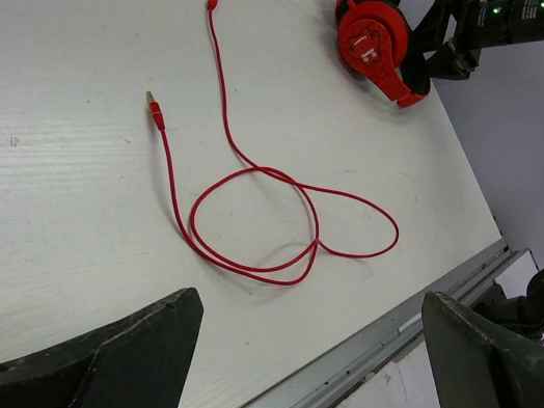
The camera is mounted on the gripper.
Along the approach axis, how far is the headphones at (372, 28) ahead of the jaws? No need to be exact.
42 cm.
Which direction and how far sideways to align the fingertips with the headphones at (372, 28)? No need to be exact.
Right: 6 cm.
